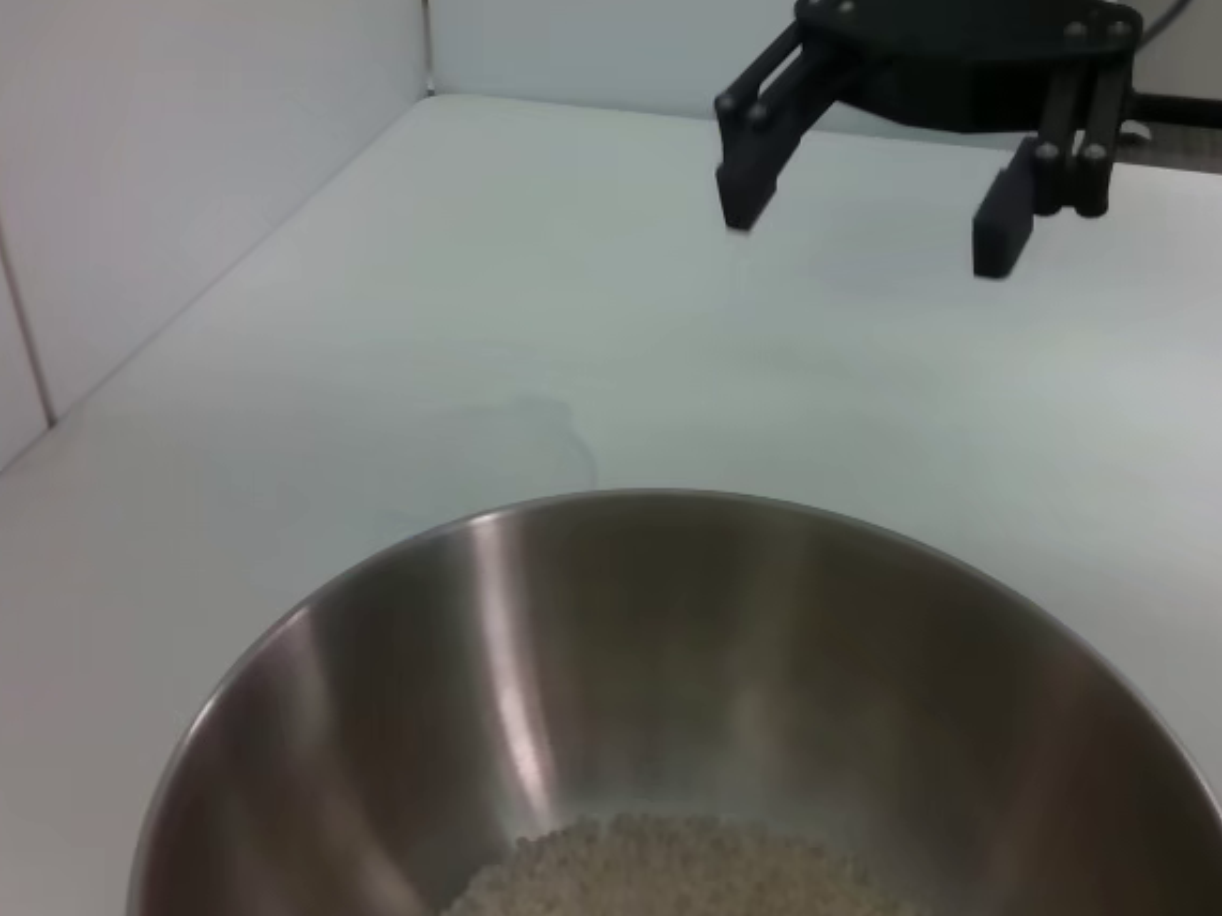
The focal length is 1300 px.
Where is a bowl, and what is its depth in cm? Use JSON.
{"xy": [679, 735], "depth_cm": 36.6}
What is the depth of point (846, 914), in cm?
34.2
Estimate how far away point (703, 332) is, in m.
0.59
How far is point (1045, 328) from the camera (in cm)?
59.0
